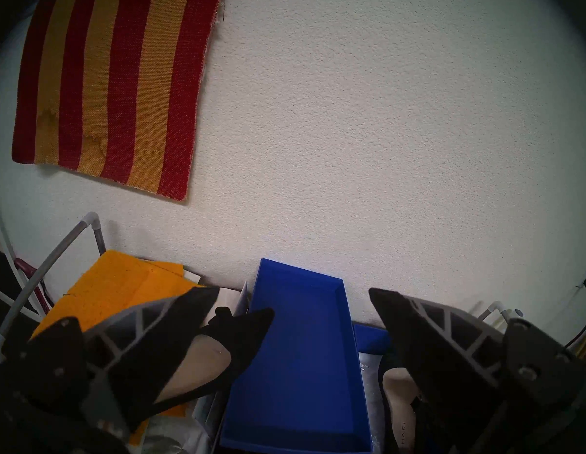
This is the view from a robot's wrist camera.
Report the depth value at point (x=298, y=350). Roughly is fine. About 35 centimeters.
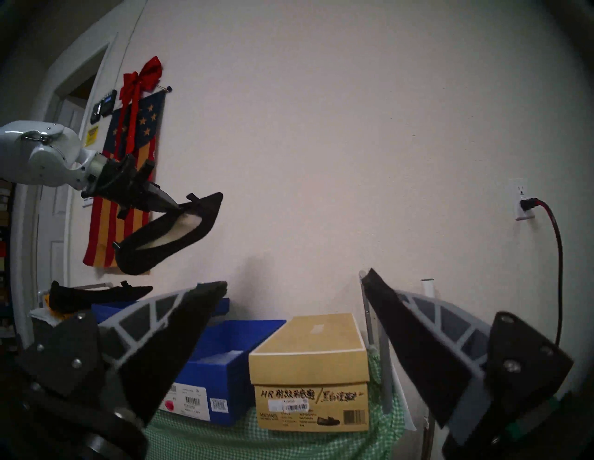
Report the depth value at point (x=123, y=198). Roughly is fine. About 39 centimeters.
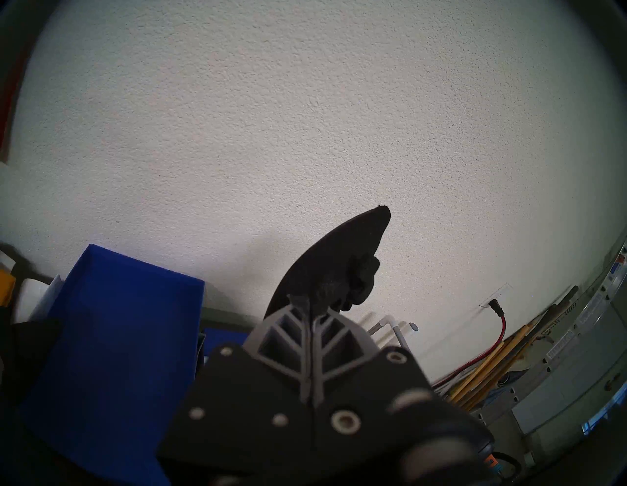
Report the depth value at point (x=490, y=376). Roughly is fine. About 132 centimeters.
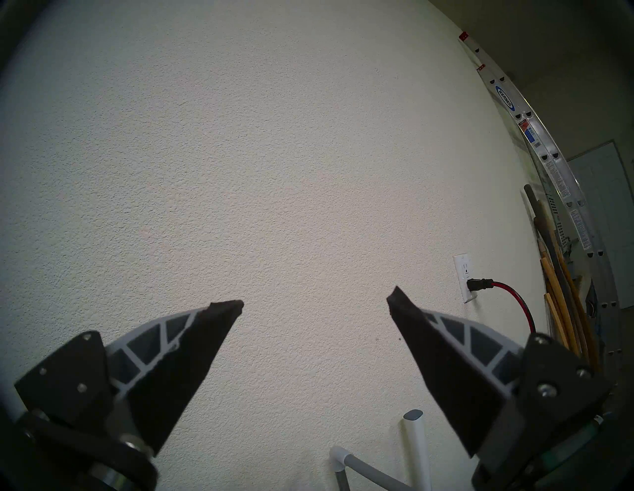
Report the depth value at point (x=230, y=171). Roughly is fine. About 32 centimeters.
